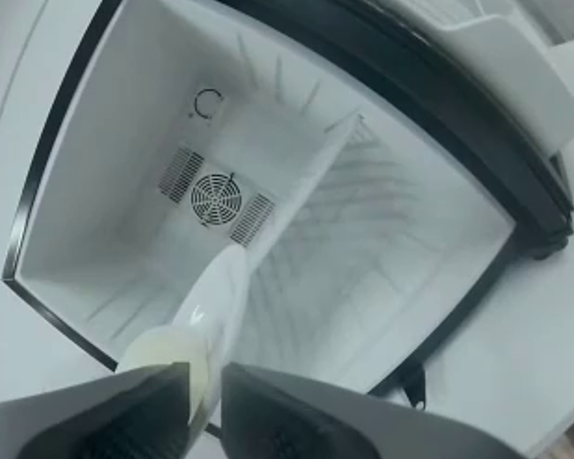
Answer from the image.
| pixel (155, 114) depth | 0.341 metres. |
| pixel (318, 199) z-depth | 0.442 metres. |
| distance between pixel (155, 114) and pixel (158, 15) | 0.148 metres. |
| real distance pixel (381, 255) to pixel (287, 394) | 0.367 metres. |
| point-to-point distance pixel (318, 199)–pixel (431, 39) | 0.289 metres. |
